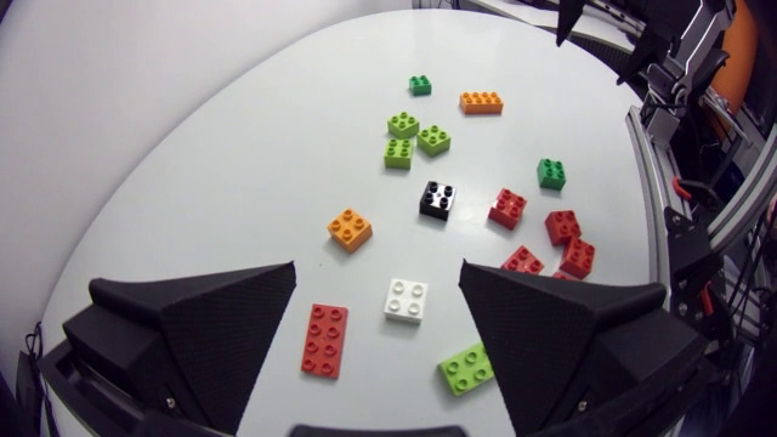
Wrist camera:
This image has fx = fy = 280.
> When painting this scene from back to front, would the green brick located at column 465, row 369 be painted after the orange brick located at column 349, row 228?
Yes.
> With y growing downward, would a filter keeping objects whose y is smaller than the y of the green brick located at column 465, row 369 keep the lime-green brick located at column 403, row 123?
Yes.
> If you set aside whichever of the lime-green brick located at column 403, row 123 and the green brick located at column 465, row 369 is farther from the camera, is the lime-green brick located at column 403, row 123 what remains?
No.
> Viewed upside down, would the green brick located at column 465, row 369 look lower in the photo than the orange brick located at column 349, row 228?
No.
